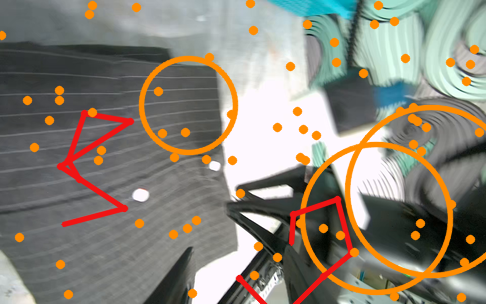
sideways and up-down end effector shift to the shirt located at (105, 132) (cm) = left 11.7, then up 3.8
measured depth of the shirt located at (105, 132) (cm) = 15.0
